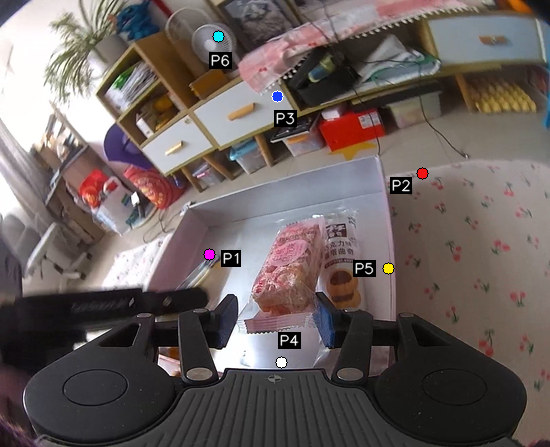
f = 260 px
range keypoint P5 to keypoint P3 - 31.3 inches.
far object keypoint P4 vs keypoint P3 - Keypoint P3.
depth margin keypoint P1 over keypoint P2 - 3.3 inches.
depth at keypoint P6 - 28.3 inches.
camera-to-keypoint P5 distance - 7.3 inches.
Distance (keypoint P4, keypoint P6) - 40.2 inches.
